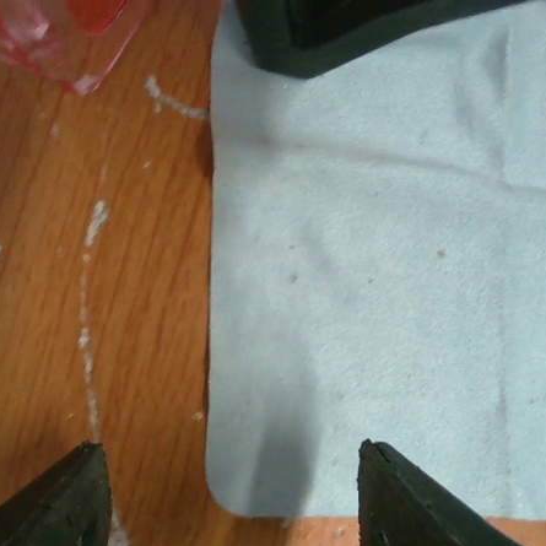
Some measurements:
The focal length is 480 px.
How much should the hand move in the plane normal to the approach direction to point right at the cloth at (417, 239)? 4.5 centimetres to the right, then 3.5 centimetres up
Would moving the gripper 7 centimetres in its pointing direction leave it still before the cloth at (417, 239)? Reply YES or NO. NO
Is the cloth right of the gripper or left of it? right
